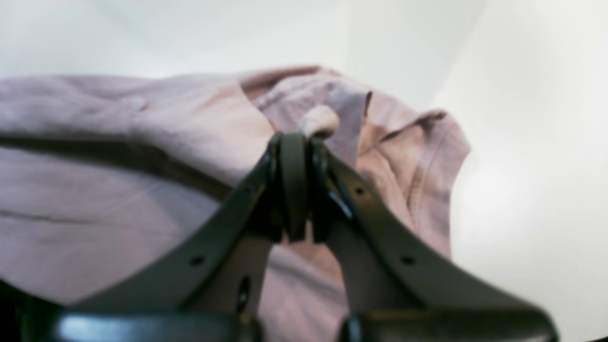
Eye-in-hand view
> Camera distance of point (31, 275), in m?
0.199 m
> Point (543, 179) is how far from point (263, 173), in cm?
21.8 cm
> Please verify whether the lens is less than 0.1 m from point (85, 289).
no
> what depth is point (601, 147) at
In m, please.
0.197 m
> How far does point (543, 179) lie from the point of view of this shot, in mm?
193 mm
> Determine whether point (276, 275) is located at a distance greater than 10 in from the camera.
no
